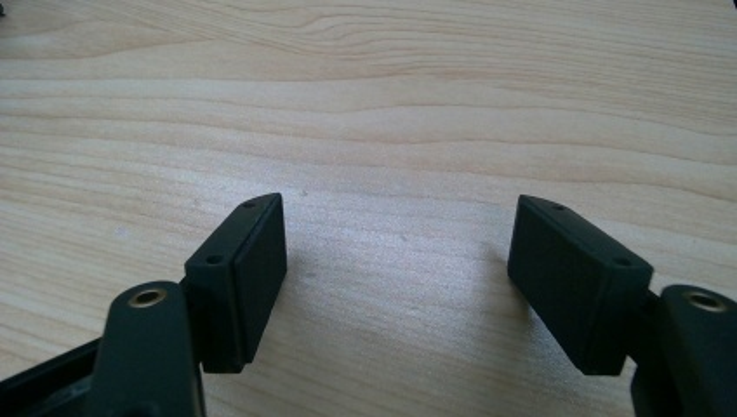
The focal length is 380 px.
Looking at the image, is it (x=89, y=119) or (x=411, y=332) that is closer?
(x=411, y=332)

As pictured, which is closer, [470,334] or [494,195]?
[470,334]

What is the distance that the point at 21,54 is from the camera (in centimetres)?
14.9

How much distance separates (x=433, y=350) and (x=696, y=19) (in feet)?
0.615

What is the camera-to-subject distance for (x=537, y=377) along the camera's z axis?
96 millimetres

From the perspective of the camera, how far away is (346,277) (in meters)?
0.108

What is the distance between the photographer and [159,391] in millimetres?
45

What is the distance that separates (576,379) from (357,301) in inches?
2.35

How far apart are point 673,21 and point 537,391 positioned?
173mm

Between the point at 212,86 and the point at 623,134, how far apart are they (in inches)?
5.98

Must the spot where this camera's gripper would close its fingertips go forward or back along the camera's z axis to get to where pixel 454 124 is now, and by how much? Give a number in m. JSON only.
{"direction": "forward", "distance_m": 0.023}

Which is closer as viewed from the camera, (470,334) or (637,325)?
(637,325)

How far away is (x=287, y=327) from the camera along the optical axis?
4.00 inches

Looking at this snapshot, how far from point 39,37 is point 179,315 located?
16.7 centimetres

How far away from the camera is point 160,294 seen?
0.207ft

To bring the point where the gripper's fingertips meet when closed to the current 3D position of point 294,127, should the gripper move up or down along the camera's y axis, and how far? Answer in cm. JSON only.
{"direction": "up", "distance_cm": 3.5}

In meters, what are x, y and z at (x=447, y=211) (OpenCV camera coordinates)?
(0.025, 0.001, 0.119)

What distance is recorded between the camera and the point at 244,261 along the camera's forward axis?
68mm

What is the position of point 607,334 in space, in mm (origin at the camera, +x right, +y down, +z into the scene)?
(43, 23, 67)

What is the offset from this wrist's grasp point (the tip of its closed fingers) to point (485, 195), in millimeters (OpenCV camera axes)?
(29, -11, 9)

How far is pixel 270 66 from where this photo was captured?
14.8cm

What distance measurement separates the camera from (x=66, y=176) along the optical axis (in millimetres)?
123

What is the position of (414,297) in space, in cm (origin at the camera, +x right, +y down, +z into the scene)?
(1.3, 2.5, 10.6)

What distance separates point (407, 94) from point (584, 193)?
70 mm

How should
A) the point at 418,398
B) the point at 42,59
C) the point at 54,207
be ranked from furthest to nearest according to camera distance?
the point at 42,59, the point at 54,207, the point at 418,398

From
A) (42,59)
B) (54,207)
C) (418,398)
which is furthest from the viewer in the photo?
(42,59)

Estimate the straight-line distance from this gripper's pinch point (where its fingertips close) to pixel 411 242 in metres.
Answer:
0.006
